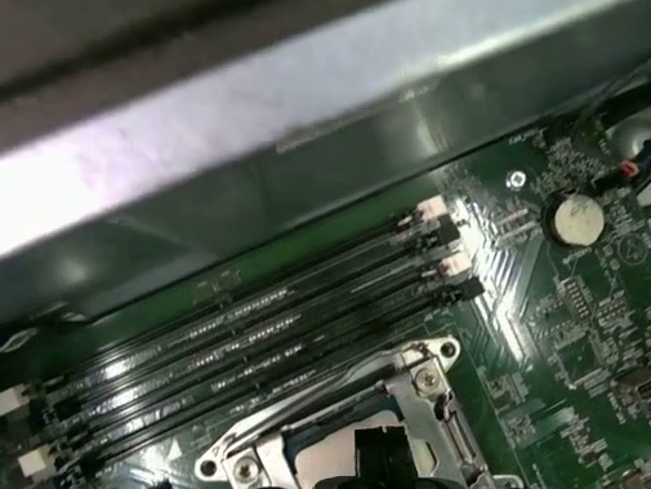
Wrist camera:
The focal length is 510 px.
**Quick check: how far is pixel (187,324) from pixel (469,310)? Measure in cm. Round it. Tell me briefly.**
Pixel (187,324) and pixel (469,310) are 10 cm apart.

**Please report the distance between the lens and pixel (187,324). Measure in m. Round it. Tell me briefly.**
The camera sees pixel (187,324) at a depth of 0.18 m.

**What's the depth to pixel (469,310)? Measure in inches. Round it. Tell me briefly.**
Pixel (469,310) lies at roughly 7 in from the camera.

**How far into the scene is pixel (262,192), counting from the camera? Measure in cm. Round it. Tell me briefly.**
The depth of pixel (262,192) is 11 cm.

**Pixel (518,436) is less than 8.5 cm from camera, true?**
No

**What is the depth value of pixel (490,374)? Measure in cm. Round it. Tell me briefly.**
The z-distance from the camera to pixel (490,374) is 19 cm.

